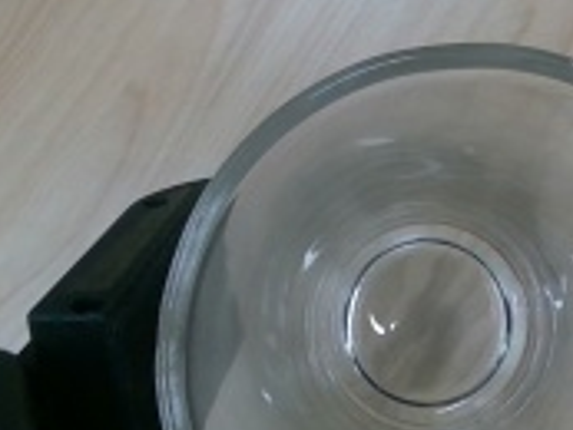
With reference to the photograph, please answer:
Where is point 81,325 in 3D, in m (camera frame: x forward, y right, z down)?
(0.072, -0.019, 0.011)

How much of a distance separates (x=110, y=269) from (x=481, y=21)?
0.177 metres

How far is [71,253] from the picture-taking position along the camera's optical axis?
242 mm

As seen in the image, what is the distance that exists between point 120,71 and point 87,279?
18.1 cm

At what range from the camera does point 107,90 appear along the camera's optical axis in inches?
9.75

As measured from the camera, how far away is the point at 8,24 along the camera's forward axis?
0.259 meters

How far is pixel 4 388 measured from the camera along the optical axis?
70mm

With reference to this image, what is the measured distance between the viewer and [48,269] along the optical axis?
0.798ft

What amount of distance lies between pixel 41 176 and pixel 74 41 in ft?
0.155

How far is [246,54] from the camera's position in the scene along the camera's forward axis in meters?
0.239

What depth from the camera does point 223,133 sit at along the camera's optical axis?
0.237 metres

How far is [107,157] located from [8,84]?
0.045 metres

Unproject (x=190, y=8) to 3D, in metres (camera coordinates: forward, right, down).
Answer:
(0.245, -0.031, -0.069)

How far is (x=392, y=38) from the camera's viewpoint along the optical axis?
9.00 inches

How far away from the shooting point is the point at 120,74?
0.812ft

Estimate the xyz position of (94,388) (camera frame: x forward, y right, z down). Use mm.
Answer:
(74, -19, 17)
